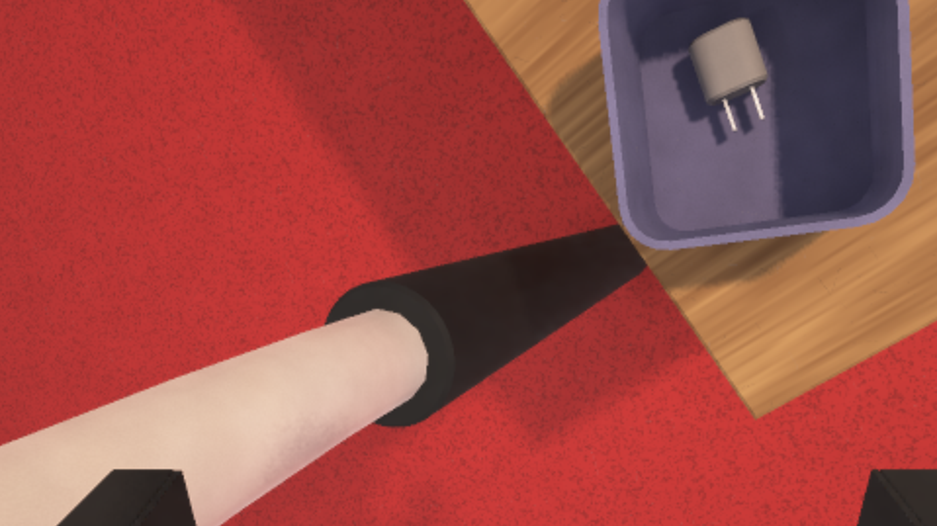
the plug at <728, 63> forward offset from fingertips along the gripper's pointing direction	268 millimetres
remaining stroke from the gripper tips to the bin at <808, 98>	277 millimetres
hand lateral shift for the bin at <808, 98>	134 millimetres to the right
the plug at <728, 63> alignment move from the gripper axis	92 millimetres to the right and 42 millimetres up
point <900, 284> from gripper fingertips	311 millimetres
